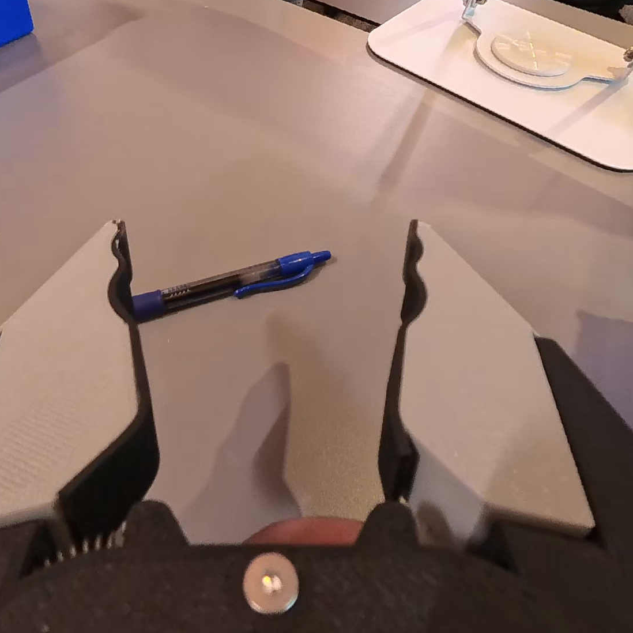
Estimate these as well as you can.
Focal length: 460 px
camera-to-blue pen seen at (230, 284) distance	22.7 centimetres
the white stand seen at (530, 76)/the grey table seen at (255, 130) farther from lens	The white stand
the spot at (1, 48) distance from viewpoint	30.3 centimetres
nearest to cam (the spot at (343, 245)|the spot at (218, 528))	The spot at (218, 528)
lens-to-spot at (375, 140) distance	30.6 centimetres
the spot at (169, 259) depth	23.5 centimetres
